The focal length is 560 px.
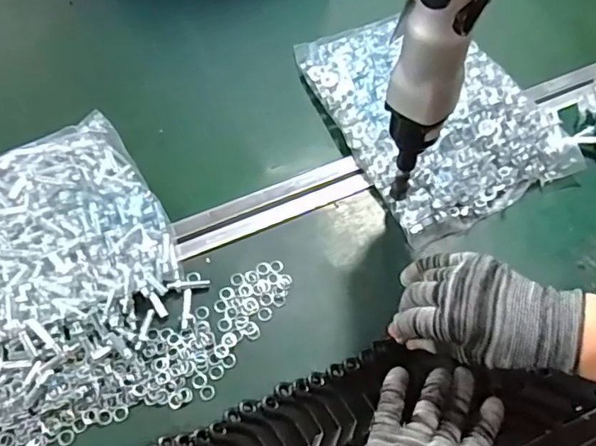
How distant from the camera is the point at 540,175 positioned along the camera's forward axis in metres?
0.56

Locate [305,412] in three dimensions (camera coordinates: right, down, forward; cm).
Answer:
(0.6, 14.8, 44.0)

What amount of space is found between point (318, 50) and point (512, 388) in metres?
0.41

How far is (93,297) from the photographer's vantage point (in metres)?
0.49

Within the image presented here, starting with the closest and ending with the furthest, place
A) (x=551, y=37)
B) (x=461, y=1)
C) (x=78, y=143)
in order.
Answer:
(x=461, y=1) < (x=78, y=143) < (x=551, y=37)

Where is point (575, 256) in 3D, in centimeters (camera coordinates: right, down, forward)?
(26.4, 3.2, 53.3)

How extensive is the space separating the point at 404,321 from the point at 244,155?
0.848ft

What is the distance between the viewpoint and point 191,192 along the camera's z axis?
0.56 meters

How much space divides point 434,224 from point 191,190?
0.24m

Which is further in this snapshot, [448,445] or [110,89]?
[110,89]

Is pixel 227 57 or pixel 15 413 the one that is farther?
pixel 227 57

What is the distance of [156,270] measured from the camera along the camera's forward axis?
1.664 ft

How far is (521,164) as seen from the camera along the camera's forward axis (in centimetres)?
55.9

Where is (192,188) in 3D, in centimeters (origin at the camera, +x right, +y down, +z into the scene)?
(-10.6, -3.5, 56.3)

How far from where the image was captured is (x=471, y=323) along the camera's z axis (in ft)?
1.24

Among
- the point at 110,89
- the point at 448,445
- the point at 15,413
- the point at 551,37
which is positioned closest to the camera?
the point at 448,445

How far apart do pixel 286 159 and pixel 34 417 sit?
323 mm

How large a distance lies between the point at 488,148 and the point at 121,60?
0.43m

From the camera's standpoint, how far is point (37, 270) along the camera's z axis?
0.50 m

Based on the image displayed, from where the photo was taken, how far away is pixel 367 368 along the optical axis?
0.45m

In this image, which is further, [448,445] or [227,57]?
[227,57]

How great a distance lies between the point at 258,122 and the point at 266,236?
0.468 feet

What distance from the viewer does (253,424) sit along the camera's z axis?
0.43 meters
